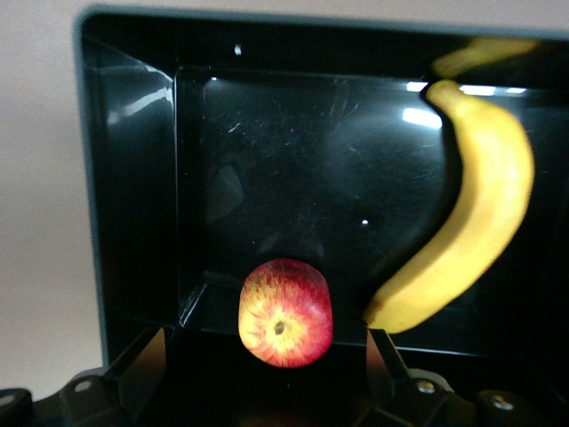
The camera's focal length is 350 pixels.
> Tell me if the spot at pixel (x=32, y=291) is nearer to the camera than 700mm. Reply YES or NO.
YES
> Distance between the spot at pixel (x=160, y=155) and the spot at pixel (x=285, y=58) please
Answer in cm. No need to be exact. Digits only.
11
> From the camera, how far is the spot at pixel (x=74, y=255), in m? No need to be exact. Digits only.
0.30
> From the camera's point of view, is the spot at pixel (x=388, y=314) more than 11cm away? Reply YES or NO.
YES
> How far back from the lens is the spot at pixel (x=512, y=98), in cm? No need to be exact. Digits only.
24
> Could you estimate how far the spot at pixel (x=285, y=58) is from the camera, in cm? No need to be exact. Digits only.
21
